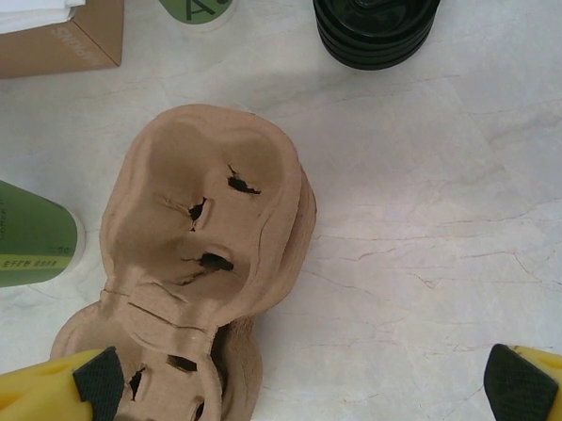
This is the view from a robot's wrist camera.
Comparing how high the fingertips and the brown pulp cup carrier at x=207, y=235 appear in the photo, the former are lower.
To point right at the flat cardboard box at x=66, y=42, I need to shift 18 centimetres left and 8 centimetres up.
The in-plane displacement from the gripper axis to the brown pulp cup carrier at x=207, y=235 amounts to 6 centimetres left and 3 centimetres down.
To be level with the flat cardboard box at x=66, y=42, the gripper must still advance 25 centimetres.
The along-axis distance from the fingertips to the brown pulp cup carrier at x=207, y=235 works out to 13 centimetres.
